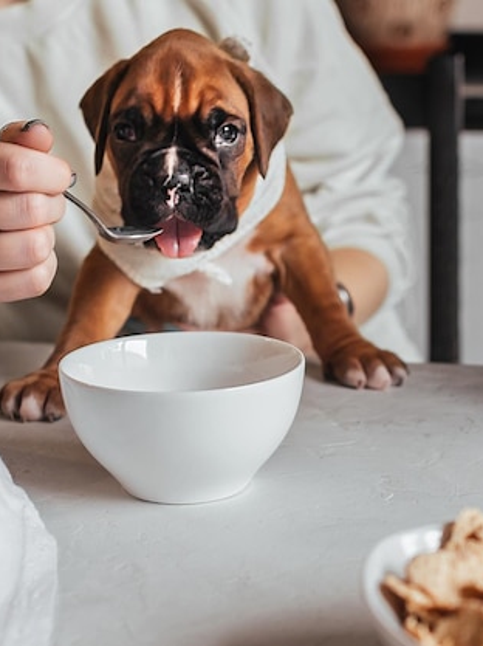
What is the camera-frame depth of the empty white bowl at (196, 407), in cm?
64.2
